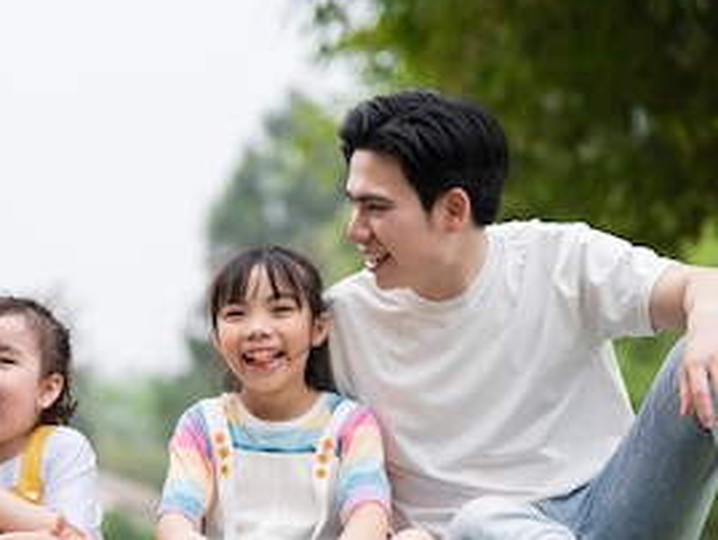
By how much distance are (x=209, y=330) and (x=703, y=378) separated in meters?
0.95

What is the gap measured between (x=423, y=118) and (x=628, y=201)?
537 centimetres

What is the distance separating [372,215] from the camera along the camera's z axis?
3044 mm

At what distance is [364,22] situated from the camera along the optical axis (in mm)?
7912

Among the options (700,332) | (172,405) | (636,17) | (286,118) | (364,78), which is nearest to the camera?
(700,332)

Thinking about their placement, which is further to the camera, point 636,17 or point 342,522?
point 636,17

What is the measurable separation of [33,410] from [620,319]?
1.12 metres

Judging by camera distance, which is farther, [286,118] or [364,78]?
[286,118]

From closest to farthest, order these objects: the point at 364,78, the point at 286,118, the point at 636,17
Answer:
the point at 636,17, the point at 364,78, the point at 286,118

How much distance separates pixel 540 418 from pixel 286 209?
21.9 metres

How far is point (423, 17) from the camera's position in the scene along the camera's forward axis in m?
7.21

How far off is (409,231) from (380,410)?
1.20ft

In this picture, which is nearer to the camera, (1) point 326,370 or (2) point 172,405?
(1) point 326,370

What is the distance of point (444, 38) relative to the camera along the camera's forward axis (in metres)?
7.53

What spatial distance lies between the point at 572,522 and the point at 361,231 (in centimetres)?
65

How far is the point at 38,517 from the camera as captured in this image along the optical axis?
3058 mm

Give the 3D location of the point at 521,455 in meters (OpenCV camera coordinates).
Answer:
(0.30, 0.34, 3.09)

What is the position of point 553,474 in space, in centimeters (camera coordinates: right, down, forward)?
(36, 37, 308)

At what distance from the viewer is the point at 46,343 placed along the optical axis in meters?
3.27

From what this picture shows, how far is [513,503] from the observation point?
9.52ft

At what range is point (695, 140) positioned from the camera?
7.99 metres

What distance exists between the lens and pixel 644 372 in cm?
1163

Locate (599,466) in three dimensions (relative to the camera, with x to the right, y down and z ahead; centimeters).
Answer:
(44, 36, 312)
